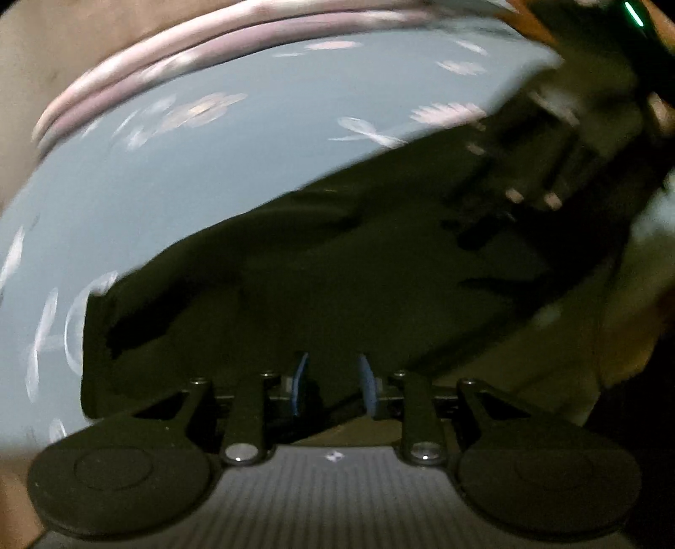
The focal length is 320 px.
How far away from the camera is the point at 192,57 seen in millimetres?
762

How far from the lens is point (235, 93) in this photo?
52.3 cm

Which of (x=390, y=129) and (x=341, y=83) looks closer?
(x=390, y=129)

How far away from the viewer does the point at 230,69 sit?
0.696 meters

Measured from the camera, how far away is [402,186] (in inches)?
10.14

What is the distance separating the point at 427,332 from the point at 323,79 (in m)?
0.522

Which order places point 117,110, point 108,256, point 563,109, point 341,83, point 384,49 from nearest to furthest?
point 563,109 → point 108,256 → point 341,83 → point 384,49 → point 117,110

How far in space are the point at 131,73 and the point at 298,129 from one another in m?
0.942

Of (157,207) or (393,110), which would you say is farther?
(393,110)

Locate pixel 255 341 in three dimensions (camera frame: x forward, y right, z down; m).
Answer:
(0.182, -0.047, 0.032)

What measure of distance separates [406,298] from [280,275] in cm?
8.3

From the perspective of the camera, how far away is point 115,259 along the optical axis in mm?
281

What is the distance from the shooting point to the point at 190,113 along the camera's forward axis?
1.647 feet

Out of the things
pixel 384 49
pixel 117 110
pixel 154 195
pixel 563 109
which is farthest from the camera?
pixel 117 110

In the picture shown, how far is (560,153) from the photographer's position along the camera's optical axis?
0.365 feet

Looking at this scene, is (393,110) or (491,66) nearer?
(393,110)

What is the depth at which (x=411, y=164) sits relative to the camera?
0.907 feet

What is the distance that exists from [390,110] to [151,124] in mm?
495

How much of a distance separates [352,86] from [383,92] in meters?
0.064

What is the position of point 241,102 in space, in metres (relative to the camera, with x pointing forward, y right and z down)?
(0.477, -0.166, -0.328)

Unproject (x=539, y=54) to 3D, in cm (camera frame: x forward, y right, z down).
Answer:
(62.7, 64.7, -73.2)

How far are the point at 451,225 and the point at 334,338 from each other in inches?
5.05

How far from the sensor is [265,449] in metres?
0.060
